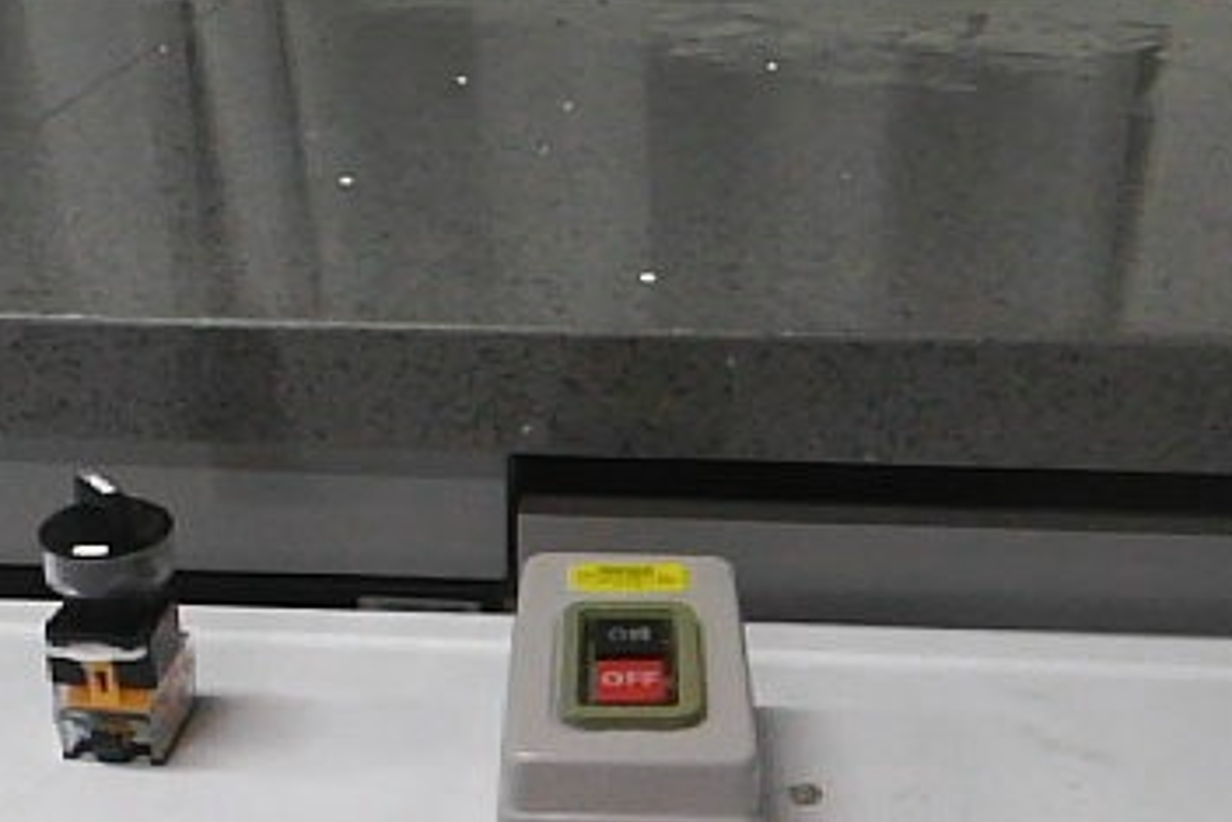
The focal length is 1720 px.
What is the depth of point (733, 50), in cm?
86.7
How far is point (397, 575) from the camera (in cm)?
54.5
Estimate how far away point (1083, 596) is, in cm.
51.9
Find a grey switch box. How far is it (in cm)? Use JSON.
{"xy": [631, 739], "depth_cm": 38.2}
